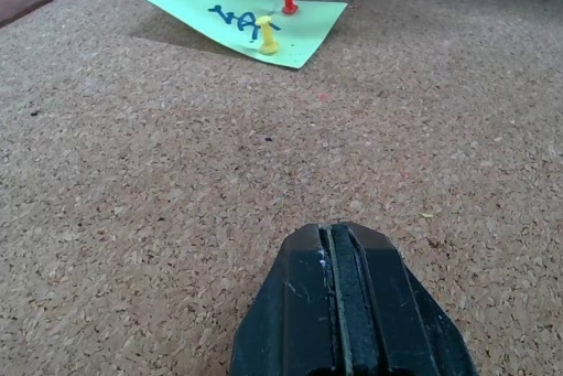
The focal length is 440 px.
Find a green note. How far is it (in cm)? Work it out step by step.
Location: (220, 10)
Edges: (153, 3), (325, 36)
Size in pixels = √((325 − 153)² + (36 − 3)²) = 175 px
Real size ≈ 7.4 cm
Distance from the camera = focal length × real size ÷ size in pixels = 440 × 7.4 ÷ 175 = 18.6 cm
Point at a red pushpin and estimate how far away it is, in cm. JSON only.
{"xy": [289, 9], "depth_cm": 19.4}
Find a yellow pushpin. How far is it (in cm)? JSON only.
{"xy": [270, 47], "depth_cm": 17.3}
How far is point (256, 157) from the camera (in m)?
0.132
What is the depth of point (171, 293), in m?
0.101
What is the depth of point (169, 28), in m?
0.184
